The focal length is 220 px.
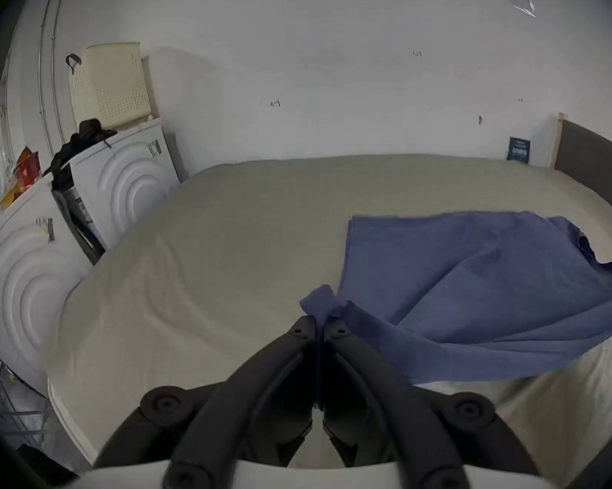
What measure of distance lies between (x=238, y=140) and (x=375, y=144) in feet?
2.168

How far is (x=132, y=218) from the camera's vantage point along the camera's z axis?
0.717 m

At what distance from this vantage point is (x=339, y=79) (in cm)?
70.8

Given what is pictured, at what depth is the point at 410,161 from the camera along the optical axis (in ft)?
2.360

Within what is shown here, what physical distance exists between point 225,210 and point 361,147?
26.21 inches

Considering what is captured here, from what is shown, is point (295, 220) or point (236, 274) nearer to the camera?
point (236, 274)

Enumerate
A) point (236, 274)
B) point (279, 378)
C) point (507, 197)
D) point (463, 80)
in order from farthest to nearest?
point (463, 80)
point (507, 197)
point (236, 274)
point (279, 378)

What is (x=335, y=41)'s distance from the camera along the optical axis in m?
0.601

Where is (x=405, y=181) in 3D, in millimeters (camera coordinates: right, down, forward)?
(297, -185, 577)

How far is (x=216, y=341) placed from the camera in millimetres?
271

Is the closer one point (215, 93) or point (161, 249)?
point (161, 249)

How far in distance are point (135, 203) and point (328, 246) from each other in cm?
86.2

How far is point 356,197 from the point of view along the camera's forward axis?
53.3cm

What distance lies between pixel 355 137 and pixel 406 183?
1.405 feet

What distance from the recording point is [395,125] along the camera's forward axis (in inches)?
31.22

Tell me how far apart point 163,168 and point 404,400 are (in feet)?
3.904

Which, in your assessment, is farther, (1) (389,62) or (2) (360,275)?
(1) (389,62)

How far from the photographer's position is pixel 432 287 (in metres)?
0.281

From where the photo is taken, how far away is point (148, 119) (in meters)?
0.802

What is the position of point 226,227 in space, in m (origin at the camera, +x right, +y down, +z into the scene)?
(-0.195, -0.040, 0.504)

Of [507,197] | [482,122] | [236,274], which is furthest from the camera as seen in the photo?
[482,122]

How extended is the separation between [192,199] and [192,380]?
0.625 meters

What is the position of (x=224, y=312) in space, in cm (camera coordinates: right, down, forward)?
(-12.6, 10.6, 31.1)
